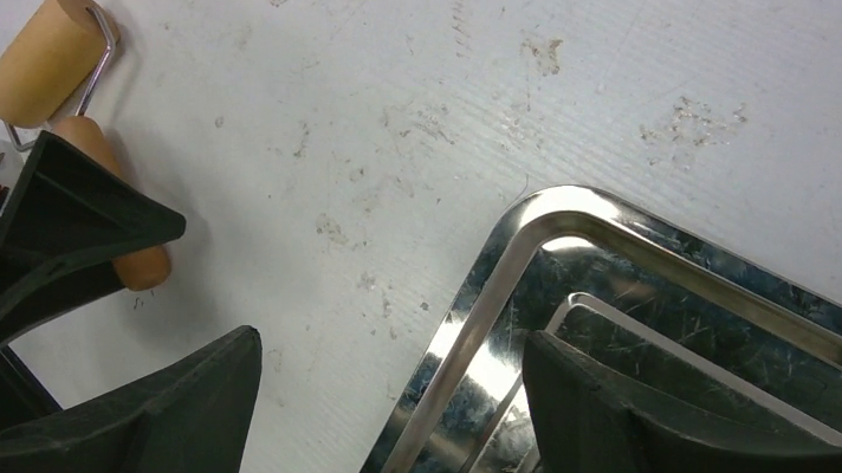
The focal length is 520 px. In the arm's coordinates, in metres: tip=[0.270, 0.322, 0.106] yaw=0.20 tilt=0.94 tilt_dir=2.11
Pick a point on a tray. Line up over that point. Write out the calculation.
Tray: pixel (565, 194)
Going straight down, the gripper lands at: (477, 312)
Offset right in the picture ≈ 0.039 m
Offset up in the picture ≈ 0.051 m
Picture right, in the arm's axes = (cos(yaw), sin(yaw)) = (cos(0.20), sin(0.20)) = (0.980, 0.199)
Picture up, in the arm's axes = (-sin(yaw), cos(yaw)) = (-0.199, 0.980)
Move = offset right × picture right + offset up × picture up = 0.039 × (0.980, 0.199) + 0.051 × (-0.199, 0.980) = (0.028, 0.058) m
Target = tip + move = (0.270, 0.322) + (0.028, 0.058) = (0.298, 0.380) m
Distance to move = √(0.028² + 0.058²) = 0.064 m
Lined up before the move (within 0.02 m)? 0.064 ≥ 0.02, so no
